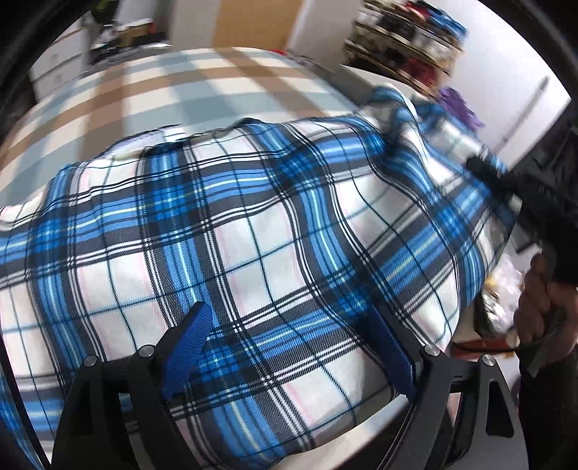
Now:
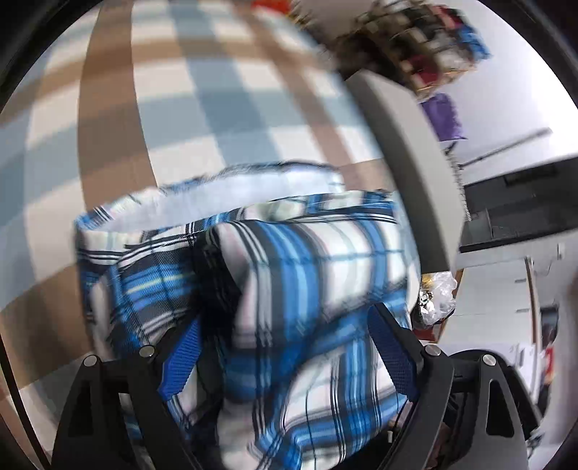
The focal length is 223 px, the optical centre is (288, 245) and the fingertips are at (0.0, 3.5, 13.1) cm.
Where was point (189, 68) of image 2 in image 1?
[172, 90]
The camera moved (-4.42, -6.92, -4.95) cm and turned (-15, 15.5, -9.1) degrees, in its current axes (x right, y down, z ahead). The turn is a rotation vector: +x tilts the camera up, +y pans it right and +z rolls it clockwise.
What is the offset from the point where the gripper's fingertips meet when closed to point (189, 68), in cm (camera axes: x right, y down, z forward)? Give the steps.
In image 1: (172, 90)
Lens distortion: too large to triangulate
Depth ~ 13.9 cm
Right of the camera ~ -9.0 cm
Down from the camera ~ -16.1 cm
From the fingertips = (right, down, depth) - fingertips = (-9.0, -16.1, 13.9) - (0.0, 3.5, 13.1) = (-9.0, -19.6, 0.8) cm
Is that point where the fingertips would close? no
